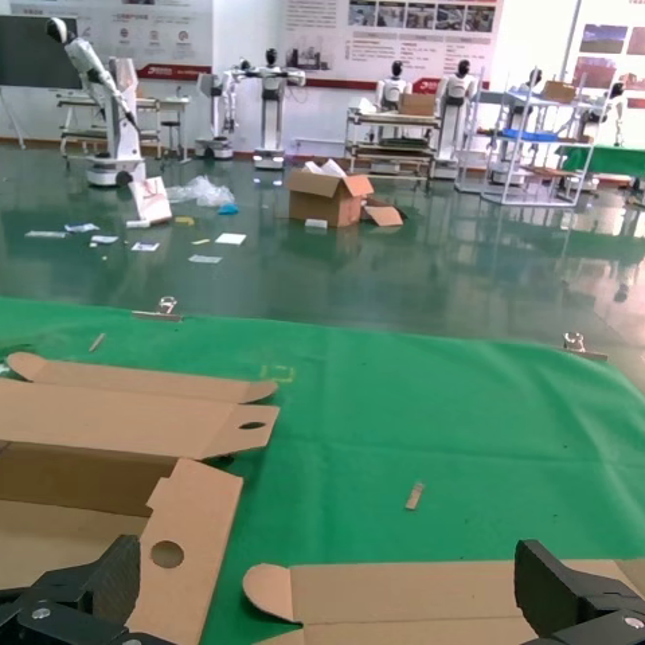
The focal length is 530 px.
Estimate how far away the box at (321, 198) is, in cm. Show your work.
Real size ≈ 55.1 cm
Endpoints: (291, 196), (360, 202)
Size in pixels = √((360 − 291)² + (202 − 196)²) = 69 px
Depth = focal length × real size / size in pixels = 530 × 55.1 / 69 = 423.2 cm
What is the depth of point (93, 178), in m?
4.728
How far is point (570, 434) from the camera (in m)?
0.541
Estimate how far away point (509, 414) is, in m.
0.573
